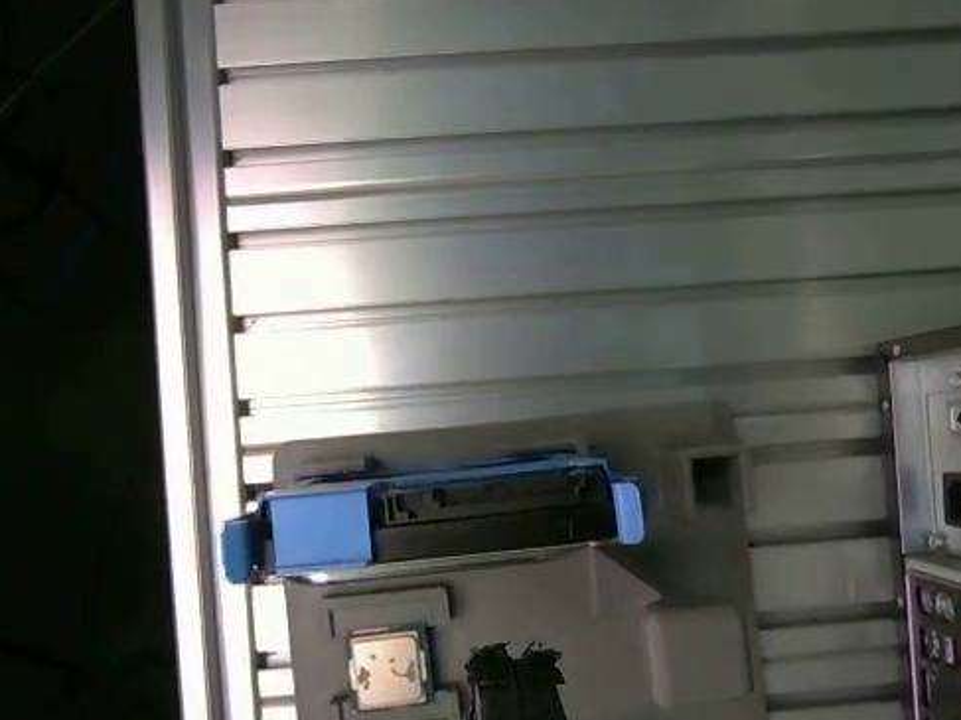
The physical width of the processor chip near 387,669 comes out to 34 mm.
